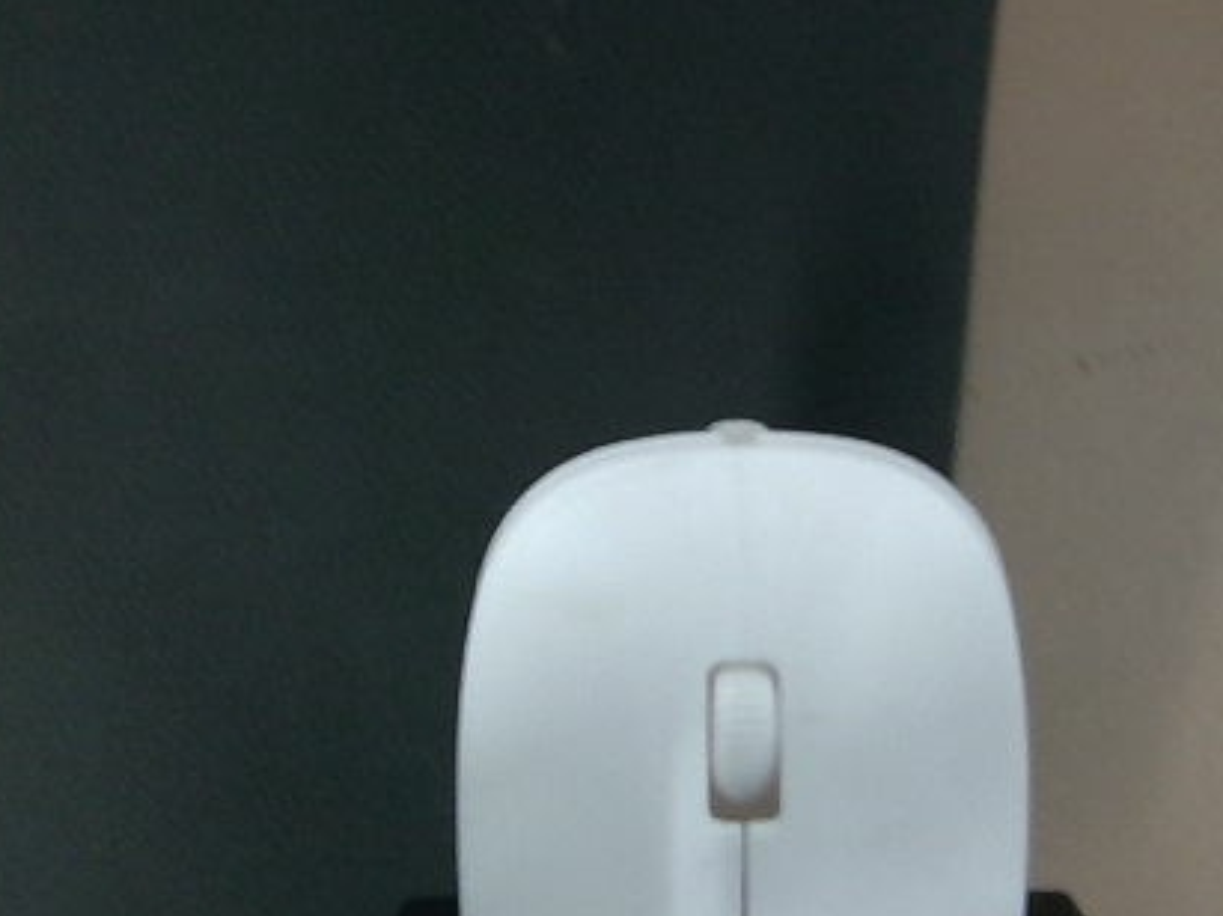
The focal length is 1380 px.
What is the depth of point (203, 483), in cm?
21.0
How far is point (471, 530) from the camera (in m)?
0.212
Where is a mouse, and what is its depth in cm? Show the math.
Pixel: (748, 733)
Opposite edges: (459, 801), (1025, 801)
Span in pixels = 1025 - 459 = 566 px
Physical span: about 5.8 cm
Depth = focal length * physical span / span in pixels = 1380 * 5.8 / 566 = 14.1 cm
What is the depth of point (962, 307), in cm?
20.9
